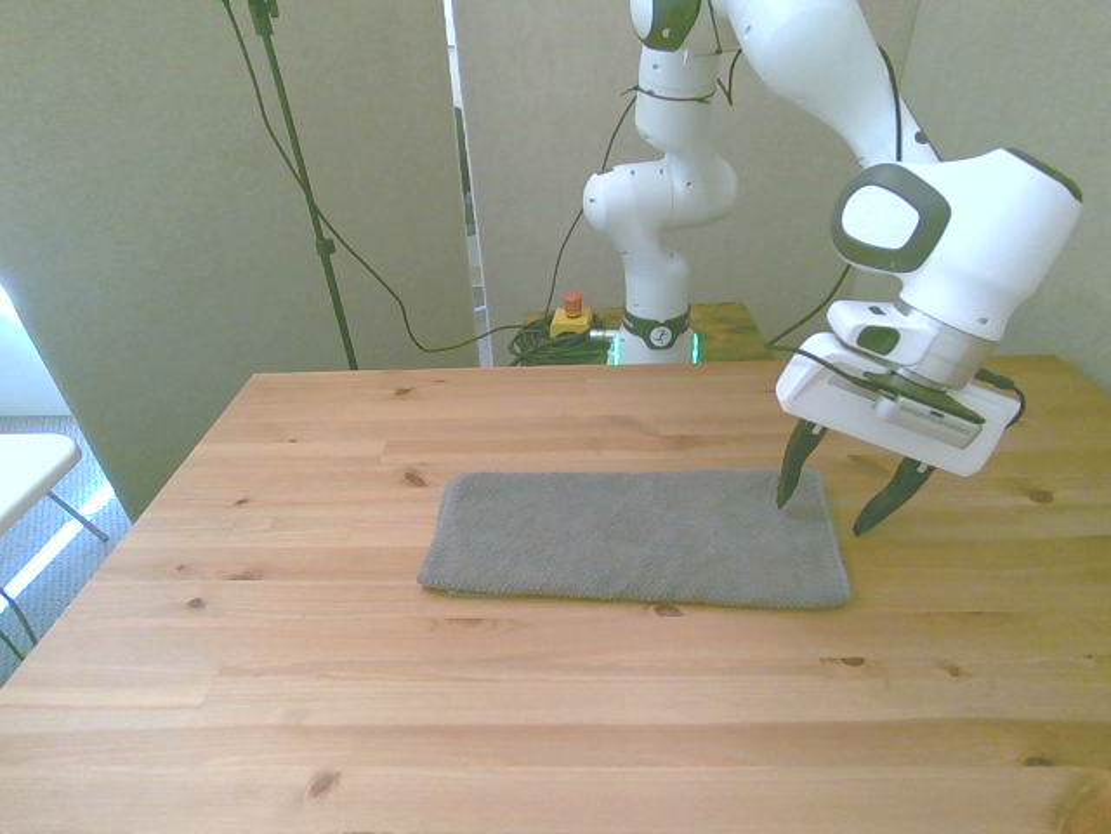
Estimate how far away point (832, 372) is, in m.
0.592
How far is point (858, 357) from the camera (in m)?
0.571
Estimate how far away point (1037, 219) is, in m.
0.496
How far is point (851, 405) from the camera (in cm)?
60.0
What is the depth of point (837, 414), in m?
0.604
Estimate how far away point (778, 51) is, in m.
0.652
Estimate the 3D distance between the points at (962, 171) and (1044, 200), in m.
0.065
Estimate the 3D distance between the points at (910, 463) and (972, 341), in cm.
13.4
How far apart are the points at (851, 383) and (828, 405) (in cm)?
2.7
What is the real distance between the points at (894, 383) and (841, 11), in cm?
35.0
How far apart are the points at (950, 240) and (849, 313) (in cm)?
9.0
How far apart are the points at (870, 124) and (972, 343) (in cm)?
28.0
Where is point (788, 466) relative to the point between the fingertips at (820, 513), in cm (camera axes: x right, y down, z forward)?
-3.9, -4.8, -2.4
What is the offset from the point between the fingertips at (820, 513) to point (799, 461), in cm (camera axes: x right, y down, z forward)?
-3.3, -5.4, -3.4
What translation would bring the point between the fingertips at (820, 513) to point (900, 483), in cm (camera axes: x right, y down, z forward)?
6.0, -3.3, -3.6
